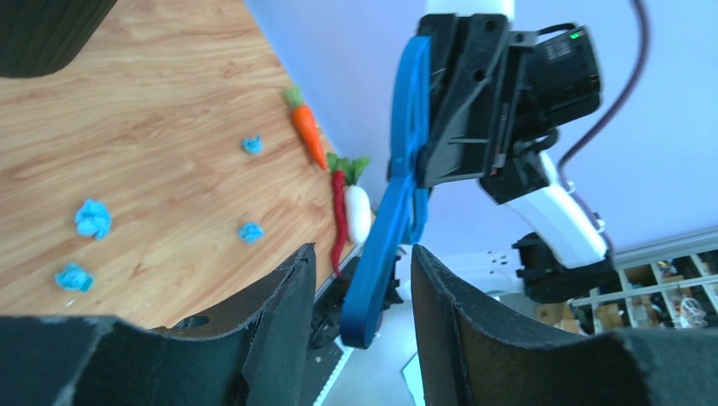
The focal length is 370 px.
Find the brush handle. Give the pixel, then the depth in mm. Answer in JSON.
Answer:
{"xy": [386, 244], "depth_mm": 134}

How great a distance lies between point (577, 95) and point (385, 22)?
56.3 cm

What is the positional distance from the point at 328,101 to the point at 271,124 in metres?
0.20

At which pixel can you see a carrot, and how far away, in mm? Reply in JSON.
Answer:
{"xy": [305, 131], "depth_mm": 768}

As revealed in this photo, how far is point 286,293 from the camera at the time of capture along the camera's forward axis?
91mm

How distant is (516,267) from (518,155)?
257 millimetres

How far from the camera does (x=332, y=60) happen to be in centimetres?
83.3

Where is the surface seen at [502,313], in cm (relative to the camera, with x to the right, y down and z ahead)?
(3.1, 2.5, 8.3)

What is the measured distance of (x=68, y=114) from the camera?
45.3 centimetres

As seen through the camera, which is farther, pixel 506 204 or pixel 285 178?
pixel 285 178

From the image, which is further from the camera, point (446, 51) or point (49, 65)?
point (49, 65)

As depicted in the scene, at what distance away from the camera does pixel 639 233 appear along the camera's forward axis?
75.6 cm

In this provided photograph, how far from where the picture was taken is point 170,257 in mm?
491

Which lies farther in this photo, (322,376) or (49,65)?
(322,376)

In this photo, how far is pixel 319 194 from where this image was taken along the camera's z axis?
0.77m

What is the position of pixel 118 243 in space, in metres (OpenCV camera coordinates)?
(-0.305, 0.045, 0.448)

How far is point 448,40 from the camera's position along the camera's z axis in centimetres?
22.6

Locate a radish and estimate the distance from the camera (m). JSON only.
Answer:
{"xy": [356, 211], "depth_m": 0.781}

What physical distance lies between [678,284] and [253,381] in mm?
4529

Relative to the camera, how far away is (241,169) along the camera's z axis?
2.087 ft
